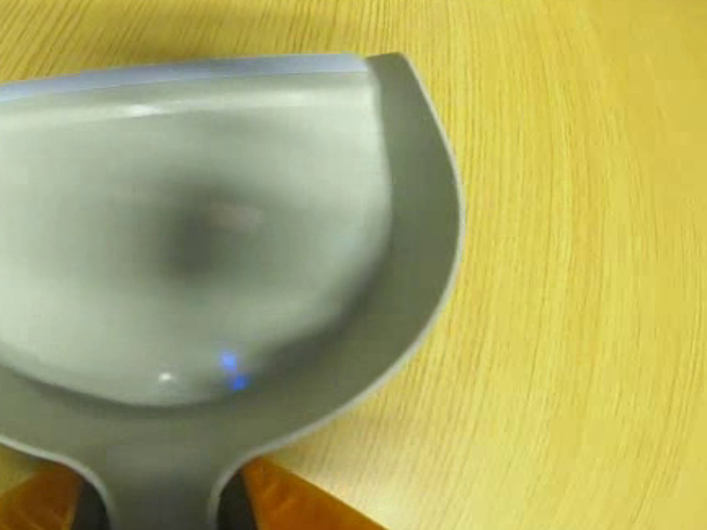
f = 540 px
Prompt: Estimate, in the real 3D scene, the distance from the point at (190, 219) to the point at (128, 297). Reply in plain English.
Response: It's about 36 millimeters.

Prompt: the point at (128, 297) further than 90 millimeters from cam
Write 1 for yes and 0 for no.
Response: 1

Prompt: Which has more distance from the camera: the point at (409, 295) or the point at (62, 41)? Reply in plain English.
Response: That would be the point at (62, 41).

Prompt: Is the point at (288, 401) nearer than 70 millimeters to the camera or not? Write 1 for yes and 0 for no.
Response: 0

